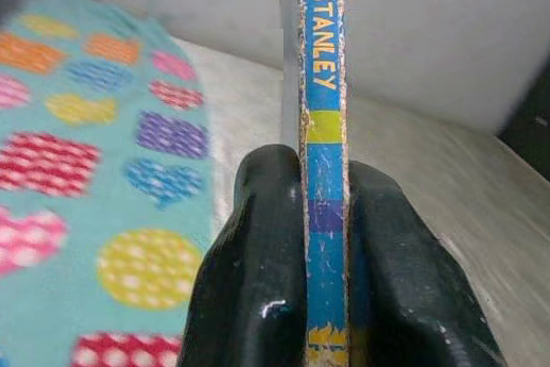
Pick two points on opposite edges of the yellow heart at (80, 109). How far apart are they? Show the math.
Real size: about 11.3 cm
Edges: (49, 109), (117, 109)
Size in pixels = 117 - 49 = 68 px
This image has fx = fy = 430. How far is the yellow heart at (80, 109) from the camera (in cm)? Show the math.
Depth = focal length * real size / size in pixels = 430 * 11.3 / 68 = 71.5 cm
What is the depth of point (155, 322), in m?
0.46
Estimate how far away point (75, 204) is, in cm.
56.4
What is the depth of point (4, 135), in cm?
62.3
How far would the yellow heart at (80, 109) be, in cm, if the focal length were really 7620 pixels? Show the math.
Depth = focal length * real size / size in pixels = 7620 * 11.3 / 68 = 1266.3 cm
